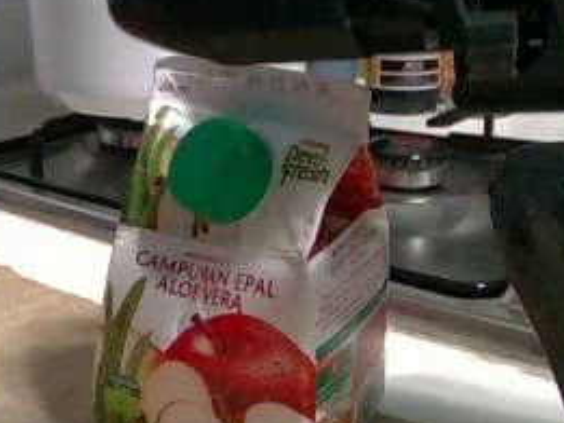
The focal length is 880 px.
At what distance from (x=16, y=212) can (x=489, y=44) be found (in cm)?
34.2

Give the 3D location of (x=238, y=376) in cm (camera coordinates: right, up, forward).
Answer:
(-1.1, -4.2, 23.0)

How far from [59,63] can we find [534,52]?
346 millimetres

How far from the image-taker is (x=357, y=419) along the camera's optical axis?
25.7 centimetres

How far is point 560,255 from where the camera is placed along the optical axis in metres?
0.091

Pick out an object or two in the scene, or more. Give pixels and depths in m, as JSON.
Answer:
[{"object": "carton", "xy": [240, 309], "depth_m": 0.227}]

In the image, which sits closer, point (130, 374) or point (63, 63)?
point (130, 374)

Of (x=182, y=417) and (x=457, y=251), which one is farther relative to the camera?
(x=457, y=251)

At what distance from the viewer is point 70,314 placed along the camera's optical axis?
35.0 centimetres

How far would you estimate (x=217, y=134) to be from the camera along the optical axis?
23.4cm

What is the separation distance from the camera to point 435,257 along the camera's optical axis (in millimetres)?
394

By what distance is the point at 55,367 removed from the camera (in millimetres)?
307

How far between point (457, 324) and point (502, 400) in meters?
0.040

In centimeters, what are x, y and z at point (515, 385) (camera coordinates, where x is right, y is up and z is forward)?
(7.5, -5.6, 31.2)

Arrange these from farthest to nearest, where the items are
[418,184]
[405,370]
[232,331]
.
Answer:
1. [418,184]
2. [405,370]
3. [232,331]

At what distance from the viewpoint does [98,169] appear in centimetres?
51.6

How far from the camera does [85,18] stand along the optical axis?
1.546ft
